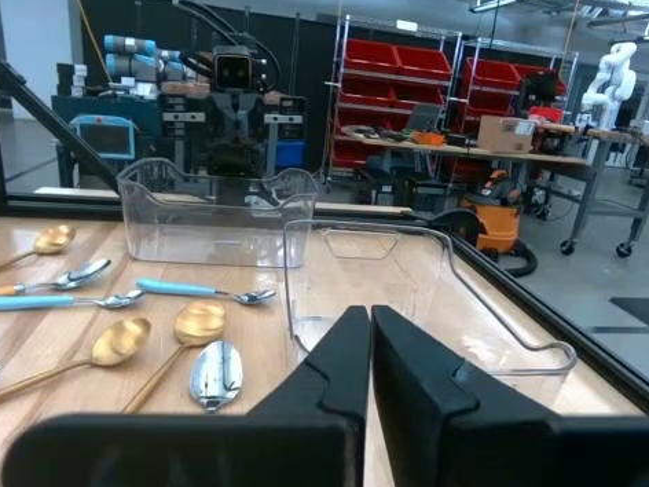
### Which is closer to where the photo was taken from, the spot at column 25, row 362 or the spot at column 161, row 19? Answer in a sentence.
Of the spot at column 161, row 19 and the spot at column 25, row 362, the one nearer the lens is the spot at column 25, row 362.

### What distance is the spot at column 351, row 185 from the camera at? Answer in a sentence.
The camera sees the spot at column 351, row 185 at a depth of 4.03 meters.

### Is the spot at column 369, row 174 more than 5 meters from where the picture was taken? Answer yes or no.
no

### Identify the one closer to the camera: the spot at column 598, row 103 or the spot at column 330, row 59. Answer in a sentence.
Comparing the spot at column 598, row 103 with the spot at column 330, row 59, the nearer to the camera is the spot at column 598, row 103.

### What's the depth of the spot at column 446, row 44 in this frame? Answer in a sentence.
From where the picture was taken, the spot at column 446, row 44 is about 4.28 meters away.

### How much distance lies between the spot at column 446, row 44 and the spot at column 161, row 19, point to point? Answer in a sentence.
The real-world distance between the spot at column 446, row 44 and the spot at column 161, row 19 is approximately 2.60 meters.

### Let me check the distance from the spot at column 351, row 185 to the spot at column 598, row 103. Answer in a sentence.
The Euclidean distance from the spot at column 351, row 185 to the spot at column 598, row 103 measures 1.98 meters.

